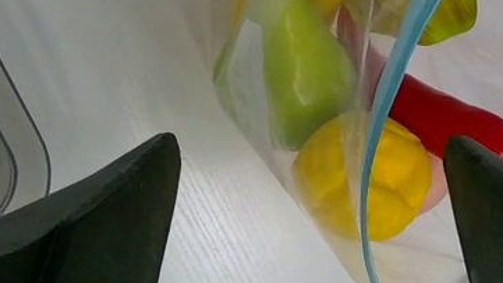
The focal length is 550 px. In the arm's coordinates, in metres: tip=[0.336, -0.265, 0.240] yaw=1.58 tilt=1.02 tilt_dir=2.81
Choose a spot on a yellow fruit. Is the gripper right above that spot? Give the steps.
Yellow fruit: at (401, 163)
Going straight down, the gripper lands at: (149, 127)
Gap right in the image ≈ 0.082 m
Gap up in the image ≈ -0.013 m
Image right, in the arm's axes = (cos(yaw), sin(yaw)) = (cos(1.58), sin(1.58)) = (-0.009, 1.000)
Image up, in the arm's axes = (-sin(yaw), cos(yaw)) = (-1.000, -0.009)
Move = gap right × image right + gap up × image up = 0.082 × (-0.009, 1.000) + (-0.013) × (-1.000, -0.009) = (0.012, 0.082) m
Target = tip + move = (0.336, -0.265) + (0.012, 0.082) = (0.348, -0.183) m
Distance to move = √(0.012² + 0.082²) = 0.083 m
Lined up (within 0.02 m)? 0.083 ≥ 0.02, so no
